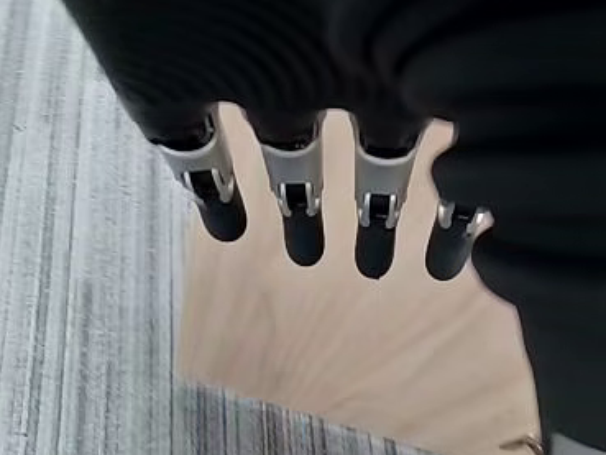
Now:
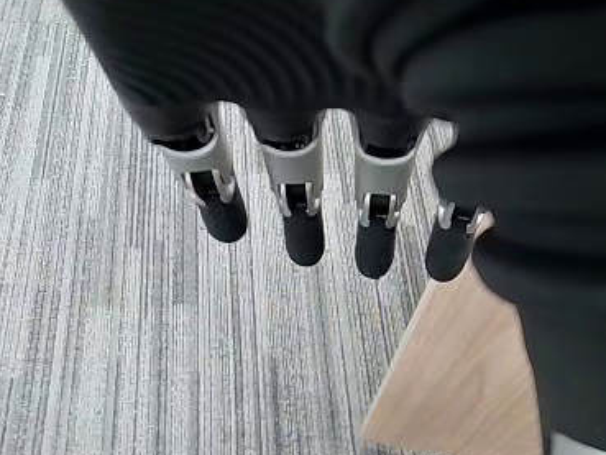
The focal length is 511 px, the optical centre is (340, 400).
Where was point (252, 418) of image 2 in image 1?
[54, 344]
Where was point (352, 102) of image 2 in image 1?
on the gripper
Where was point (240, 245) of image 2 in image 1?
[63, 155]
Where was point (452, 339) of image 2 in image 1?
[234, 261]
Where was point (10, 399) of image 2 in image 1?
out of view
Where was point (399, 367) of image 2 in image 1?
[191, 290]
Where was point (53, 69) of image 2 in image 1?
out of view
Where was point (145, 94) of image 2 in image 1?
on the gripper
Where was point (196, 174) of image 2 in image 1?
on the gripper
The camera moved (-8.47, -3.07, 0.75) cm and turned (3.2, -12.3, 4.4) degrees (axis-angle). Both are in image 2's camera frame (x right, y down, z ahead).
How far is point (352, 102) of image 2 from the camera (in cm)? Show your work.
Match in image 1: it moves with the camera, so can't triangulate
Estimated depth ~ 7.9 cm
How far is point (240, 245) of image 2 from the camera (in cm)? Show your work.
Match in image 1: (63, 155)
Lens distortion: small
With the camera's turn undone = (63, 155) rotated by (-3.2, 12.3, -4.4) degrees = (182, 224)
Disparity in x = 182 - 240 = -58 px
Pixels from centre = 182 - 340 = -158 px
Depth = (focal length * move right - pixels from centre * move ahead) / disparity = (511 * (-8.47) - (-158) * 0.75) / (-58) = (-4328.17 - (-118.5)) / (-58) = -4209.67 / (-58) = 72.6 cm
